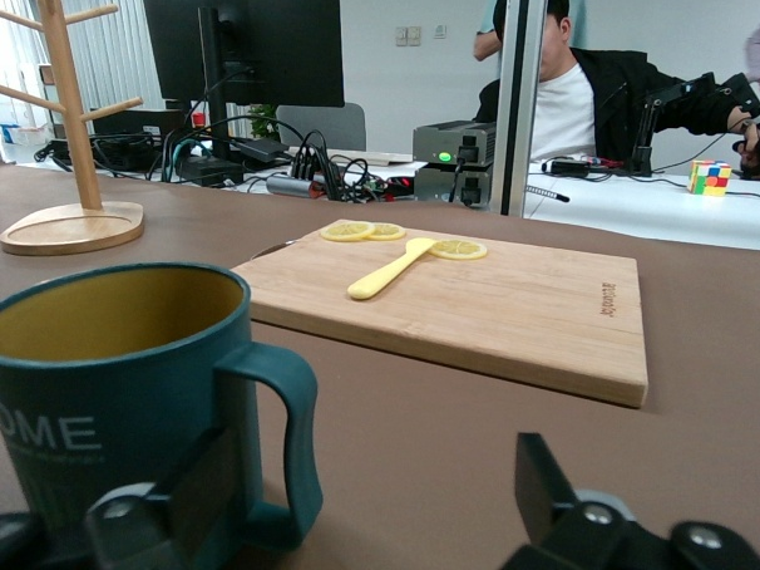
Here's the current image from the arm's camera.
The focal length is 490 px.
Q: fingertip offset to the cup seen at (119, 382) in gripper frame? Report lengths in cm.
Left: 6.6 cm, up: 3.6 cm, back: 3.2 cm.
